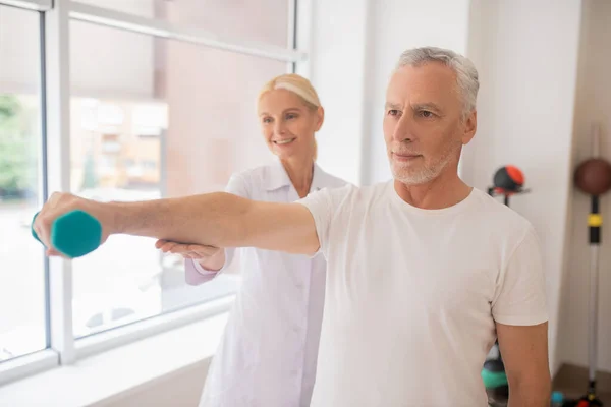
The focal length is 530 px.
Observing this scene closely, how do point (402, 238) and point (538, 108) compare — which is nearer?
point (402, 238)

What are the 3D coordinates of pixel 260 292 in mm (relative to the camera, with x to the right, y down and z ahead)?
(-149, 293, 1742)

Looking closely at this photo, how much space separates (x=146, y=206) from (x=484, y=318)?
29.6 inches

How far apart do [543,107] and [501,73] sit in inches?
12.3

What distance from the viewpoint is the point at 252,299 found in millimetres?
1746

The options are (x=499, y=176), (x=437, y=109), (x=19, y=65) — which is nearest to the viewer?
(x=437, y=109)

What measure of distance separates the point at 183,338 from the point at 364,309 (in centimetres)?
159

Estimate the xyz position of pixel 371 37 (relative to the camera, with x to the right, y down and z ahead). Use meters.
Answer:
(0.39, -0.99, 3.15)

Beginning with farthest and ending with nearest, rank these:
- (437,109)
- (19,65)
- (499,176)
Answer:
(499,176), (19,65), (437,109)

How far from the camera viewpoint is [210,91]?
305 centimetres

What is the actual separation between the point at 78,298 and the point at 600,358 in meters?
3.05

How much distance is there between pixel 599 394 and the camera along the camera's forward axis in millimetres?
3203

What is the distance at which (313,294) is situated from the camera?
1760 millimetres

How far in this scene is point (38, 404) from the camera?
1.80m

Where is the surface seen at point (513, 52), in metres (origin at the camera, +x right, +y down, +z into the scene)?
(1.20, -0.87, 3.06)

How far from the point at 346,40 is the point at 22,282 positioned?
2.15 meters

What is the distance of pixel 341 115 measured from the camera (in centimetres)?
321

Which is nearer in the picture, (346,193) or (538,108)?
(346,193)

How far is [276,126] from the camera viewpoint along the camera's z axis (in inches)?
71.4

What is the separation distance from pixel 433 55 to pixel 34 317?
1877mm

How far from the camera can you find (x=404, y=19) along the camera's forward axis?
3.08 meters

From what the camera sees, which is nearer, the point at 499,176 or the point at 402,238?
the point at 402,238

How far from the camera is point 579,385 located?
331 centimetres
